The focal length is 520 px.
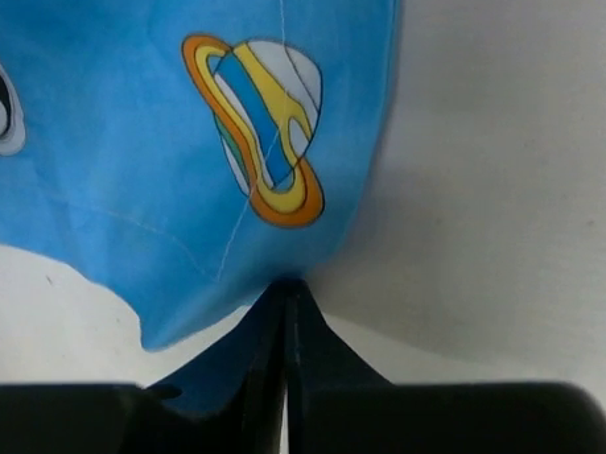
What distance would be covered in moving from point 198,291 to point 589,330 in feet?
0.352

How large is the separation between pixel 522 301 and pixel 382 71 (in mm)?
59

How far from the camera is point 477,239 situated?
11.5 centimetres

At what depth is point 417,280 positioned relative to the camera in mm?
127

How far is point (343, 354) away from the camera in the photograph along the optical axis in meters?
0.092

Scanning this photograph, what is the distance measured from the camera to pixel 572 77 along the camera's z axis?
3.67 inches

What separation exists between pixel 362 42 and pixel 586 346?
0.082m

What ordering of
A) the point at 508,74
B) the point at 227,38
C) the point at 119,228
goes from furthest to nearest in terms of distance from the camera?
the point at 119,228 > the point at 227,38 > the point at 508,74

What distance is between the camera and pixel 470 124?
105 mm

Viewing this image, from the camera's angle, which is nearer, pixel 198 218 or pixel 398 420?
pixel 398 420

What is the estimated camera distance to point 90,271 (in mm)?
190

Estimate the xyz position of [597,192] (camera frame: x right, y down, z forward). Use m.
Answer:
(0.057, -0.007, 0.099)

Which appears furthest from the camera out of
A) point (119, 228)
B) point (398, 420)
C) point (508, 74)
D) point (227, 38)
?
point (119, 228)

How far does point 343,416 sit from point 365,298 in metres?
0.106

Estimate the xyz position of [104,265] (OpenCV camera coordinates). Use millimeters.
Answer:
(-70, 14, 185)

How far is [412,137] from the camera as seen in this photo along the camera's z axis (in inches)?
4.43

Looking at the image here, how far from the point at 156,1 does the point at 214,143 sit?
37 mm

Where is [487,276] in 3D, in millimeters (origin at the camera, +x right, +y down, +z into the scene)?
(42, 11, 118)

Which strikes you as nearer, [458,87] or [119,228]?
[458,87]

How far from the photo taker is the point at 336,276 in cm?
13.9

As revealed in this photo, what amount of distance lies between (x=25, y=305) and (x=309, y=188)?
16.8cm

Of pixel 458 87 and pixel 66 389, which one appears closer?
pixel 66 389

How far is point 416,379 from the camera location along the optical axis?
141 mm
